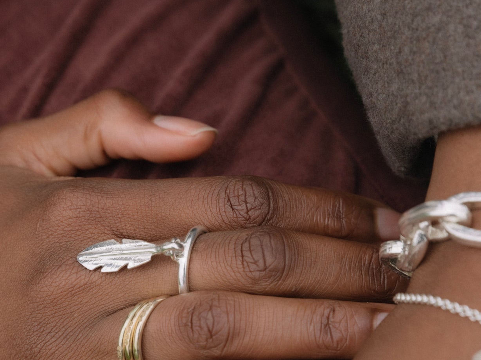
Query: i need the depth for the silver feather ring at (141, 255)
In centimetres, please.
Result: 23.4cm.
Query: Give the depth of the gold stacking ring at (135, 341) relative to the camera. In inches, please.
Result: 8.8in.
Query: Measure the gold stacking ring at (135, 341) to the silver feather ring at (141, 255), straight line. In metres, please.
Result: 0.024m.
